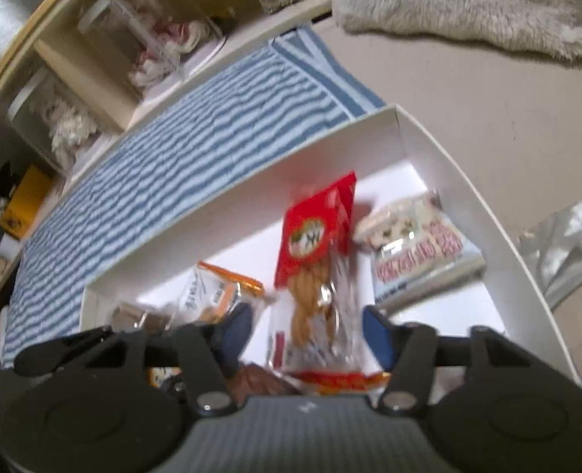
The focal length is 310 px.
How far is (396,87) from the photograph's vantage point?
27.1 centimetres

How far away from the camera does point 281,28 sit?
0.409 metres

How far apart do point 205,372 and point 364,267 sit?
14.0 centimetres

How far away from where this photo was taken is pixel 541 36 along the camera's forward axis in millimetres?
184

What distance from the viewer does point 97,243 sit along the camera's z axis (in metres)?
0.355

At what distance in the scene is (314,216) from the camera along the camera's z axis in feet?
0.636

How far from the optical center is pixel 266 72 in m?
0.346

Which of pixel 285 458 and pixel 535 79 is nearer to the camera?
pixel 285 458

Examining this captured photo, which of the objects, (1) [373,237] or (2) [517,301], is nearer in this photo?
(2) [517,301]

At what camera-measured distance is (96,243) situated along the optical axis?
1.169ft

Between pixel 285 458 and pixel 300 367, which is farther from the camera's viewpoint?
pixel 300 367

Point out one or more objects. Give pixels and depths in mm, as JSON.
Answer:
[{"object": "silver wrapper", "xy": [577, 235], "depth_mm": 131}, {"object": "red snack packet", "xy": [316, 260], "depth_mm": 176}, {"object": "white-and-pink packet", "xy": [417, 243], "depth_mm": 161}]

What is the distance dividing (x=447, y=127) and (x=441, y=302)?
151mm

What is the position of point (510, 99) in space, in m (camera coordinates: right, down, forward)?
(0.194, -0.124, 0.209)

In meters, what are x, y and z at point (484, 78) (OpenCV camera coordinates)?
(0.184, -0.153, 0.231)

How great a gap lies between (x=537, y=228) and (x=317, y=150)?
15.5 cm

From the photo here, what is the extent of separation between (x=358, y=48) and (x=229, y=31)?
31.3 cm

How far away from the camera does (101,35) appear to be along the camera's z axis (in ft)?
1.300
